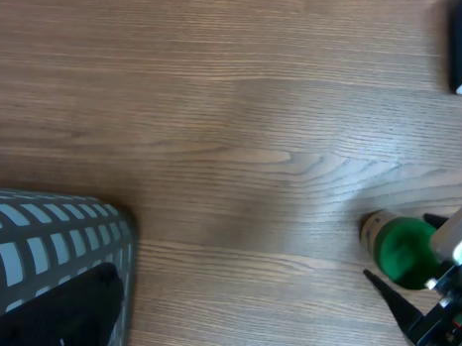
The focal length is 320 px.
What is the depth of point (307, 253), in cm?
38.6
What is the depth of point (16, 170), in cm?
40.0
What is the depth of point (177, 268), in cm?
39.1
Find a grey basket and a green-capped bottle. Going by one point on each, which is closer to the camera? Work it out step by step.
Grey basket: at (38, 236), depth ≈ 20.5 cm
Green-capped bottle: at (395, 236), depth ≈ 29.5 cm
Comparison: 20.5 < 29.5
Closer: grey basket
